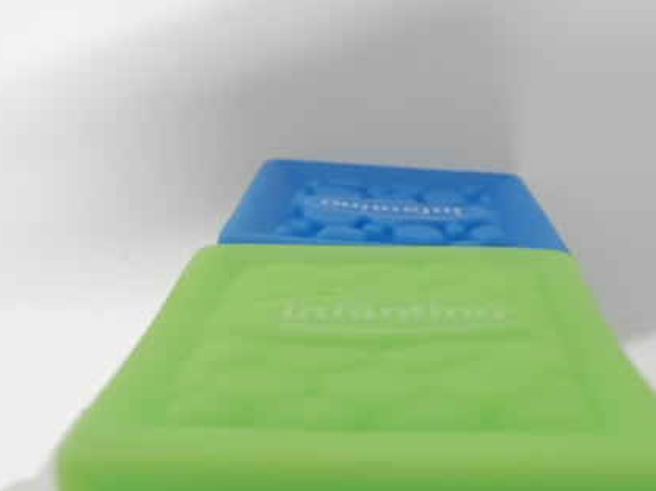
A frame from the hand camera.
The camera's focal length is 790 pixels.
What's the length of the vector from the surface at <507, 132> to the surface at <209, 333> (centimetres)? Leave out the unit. 9.6
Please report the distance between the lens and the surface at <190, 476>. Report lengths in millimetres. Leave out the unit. 68
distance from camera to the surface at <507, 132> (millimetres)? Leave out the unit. 162
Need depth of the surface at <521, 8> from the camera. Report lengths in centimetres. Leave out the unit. 15.4
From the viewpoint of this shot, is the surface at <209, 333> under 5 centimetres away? No.
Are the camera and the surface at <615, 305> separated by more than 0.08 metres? Yes.
